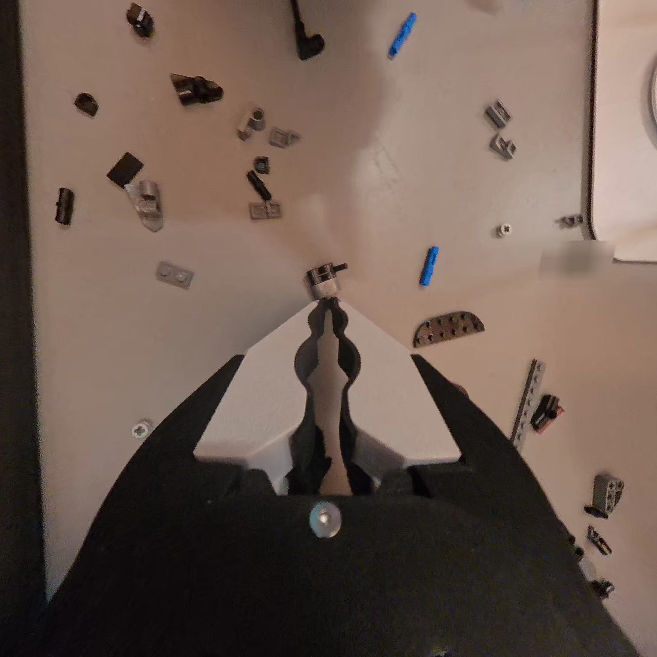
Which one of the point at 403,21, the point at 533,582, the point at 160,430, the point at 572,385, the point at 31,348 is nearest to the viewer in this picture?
the point at 533,582

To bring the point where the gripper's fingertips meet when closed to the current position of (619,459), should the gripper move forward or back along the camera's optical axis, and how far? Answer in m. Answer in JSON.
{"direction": "forward", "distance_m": 0.050}

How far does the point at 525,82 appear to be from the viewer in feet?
0.58

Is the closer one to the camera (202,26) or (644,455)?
(202,26)

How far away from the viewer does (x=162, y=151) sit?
140 mm

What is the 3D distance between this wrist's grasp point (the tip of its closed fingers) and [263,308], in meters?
0.04

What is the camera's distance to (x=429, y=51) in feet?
0.54

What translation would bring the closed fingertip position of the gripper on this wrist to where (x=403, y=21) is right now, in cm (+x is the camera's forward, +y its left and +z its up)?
(0.9, -4.3, 16.5)

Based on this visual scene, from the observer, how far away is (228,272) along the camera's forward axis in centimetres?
14.9

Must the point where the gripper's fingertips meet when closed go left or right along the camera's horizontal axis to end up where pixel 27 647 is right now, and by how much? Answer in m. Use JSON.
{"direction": "left", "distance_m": 0.044}

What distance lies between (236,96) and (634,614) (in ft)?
1.46

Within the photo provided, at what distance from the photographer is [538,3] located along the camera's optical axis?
0.18 m

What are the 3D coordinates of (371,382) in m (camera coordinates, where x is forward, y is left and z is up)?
(0.084, -0.013, -0.016)

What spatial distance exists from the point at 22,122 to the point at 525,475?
23.5 cm

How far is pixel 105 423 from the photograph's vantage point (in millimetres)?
140

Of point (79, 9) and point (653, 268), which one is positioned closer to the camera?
point (79, 9)

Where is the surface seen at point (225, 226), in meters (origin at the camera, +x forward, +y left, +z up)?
(0.148, 0.055, 0.055)

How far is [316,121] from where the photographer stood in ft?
0.51

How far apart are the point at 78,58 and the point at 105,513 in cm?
19.8

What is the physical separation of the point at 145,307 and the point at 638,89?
0.35 metres

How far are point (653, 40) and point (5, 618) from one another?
497 mm

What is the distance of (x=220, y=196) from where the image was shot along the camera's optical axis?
147mm

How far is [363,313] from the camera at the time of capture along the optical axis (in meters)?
0.16

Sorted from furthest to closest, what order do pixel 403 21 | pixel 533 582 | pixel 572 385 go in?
pixel 572 385, pixel 403 21, pixel 533 582

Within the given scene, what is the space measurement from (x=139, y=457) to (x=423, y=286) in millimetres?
158

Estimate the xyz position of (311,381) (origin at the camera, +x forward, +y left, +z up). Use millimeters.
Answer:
(159, 10, -31)

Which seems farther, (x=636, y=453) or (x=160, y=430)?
(x=636, y=453)
